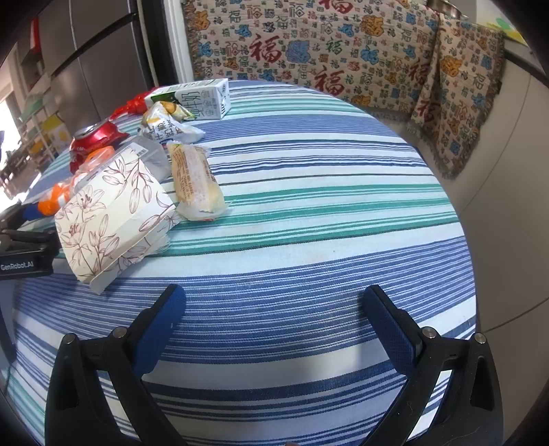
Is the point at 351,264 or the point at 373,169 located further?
the point at 373,169

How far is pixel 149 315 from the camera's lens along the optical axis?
75 mm

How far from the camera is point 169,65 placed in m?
0.573

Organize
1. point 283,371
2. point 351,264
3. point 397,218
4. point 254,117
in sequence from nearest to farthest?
point 283,371
point 351,264
point 397,218
point 254,117

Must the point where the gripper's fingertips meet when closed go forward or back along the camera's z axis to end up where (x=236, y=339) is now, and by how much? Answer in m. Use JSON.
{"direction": "back", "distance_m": 0.032}

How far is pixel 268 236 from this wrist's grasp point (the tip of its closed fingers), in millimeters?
31

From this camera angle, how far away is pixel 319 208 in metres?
0.149

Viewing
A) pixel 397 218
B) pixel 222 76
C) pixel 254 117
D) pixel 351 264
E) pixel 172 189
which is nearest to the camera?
pixel 351 264

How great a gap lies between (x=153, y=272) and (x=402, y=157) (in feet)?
0.841

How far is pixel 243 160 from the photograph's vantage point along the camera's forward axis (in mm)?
184

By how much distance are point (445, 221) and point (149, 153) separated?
0.262m

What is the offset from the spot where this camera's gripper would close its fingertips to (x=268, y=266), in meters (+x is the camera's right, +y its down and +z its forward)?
(-0.003, -0.013, -0.006)

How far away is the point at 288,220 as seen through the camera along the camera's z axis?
5.61 inches

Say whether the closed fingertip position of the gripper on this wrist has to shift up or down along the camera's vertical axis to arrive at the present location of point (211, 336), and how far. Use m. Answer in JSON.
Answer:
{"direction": "down", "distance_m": 0.022}

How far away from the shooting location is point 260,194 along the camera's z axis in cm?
15.7

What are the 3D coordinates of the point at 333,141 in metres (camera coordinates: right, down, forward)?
(0.064, -0.090, 0.204)

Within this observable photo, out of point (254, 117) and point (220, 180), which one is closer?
point (220, 180)

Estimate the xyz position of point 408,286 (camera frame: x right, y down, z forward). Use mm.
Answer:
(87, 39, 111)

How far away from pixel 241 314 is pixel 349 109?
30.1cm

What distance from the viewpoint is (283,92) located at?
0.985ft

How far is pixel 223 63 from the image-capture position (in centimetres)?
62.7

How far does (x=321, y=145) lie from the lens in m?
0.198

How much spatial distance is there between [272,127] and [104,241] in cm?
20.1

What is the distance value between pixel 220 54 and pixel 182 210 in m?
0.817

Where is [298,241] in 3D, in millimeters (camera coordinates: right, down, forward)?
(16, 9, 133)

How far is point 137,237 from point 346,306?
126 mm
